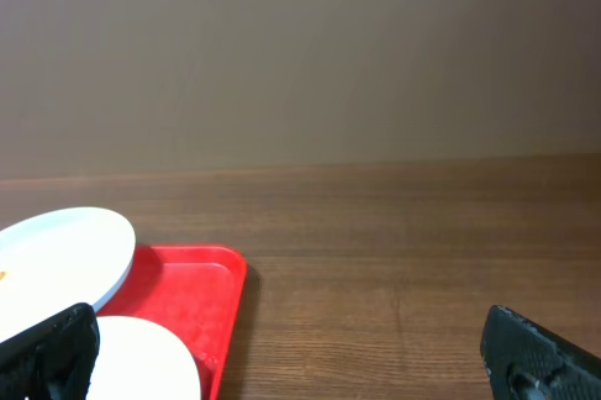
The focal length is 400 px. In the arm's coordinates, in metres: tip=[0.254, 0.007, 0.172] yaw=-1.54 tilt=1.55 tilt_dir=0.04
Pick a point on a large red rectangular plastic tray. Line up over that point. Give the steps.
Large red rectangular plastic tray: at (179, 290)
Spot straight below the gripper: below the picture
Offset right in the picture ≈ -0.119 m
Offset up in the picture ≈ 0.222 m
Picture right, in the arm's axes = (cos(yaw), sin(yaw)) = (cos(-1.54), sin(-1.54)) = (0.031, -1.000)
Picture up, in the arm's axes = (-sin(yaw), cos(yaw)) = (1.000, 0.031)
Move = offset right × picture right + offset up × picture up = -0.119 × (0.031, -1.000) + 0.222 × (1.000, 0.031) = (0.218, 0.126) m
Target = tip + move = (0.254, 0.007) + (0.218, 0.126) = (0.472, 0.133) m
Distance to move = √(0.218² + 0.126²) = 0.252 m
Lined up before the move (within 0.02 m)? 0.252 ≥ 0.02, so no
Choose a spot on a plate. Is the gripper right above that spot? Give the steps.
Plate: at (53, 263)
Spot straight below the gripper: below the picture
Offset right in the picture ≈ -0.263 m
Offset up in the picture ≈ 0.262 m
Picture right, in the arm's axes = (cos(yaw), sin(yaw)) = (cos(-1.54), sin(-1.54)) = (0.031, -1.000)
Picture up, in the arm's axes = (-sin(yaw), cos(yaw)) = (1.000, 0.031)
Move = offset right × picture right + offset up × picture up = -0.263 × (0.031, -1.000) + 0.262 × (1.000, 0.031) = (0.254, 0.271) m
Target = tip + move = (0.254, 0.007) + (0.254, 0.271) = (0.508, 0.278) m
Distance to move = √(0.254² + 0.271²) = 0.371 m
Lined up (within 0.02 m)? 0.371 ≥ 0.02, so no
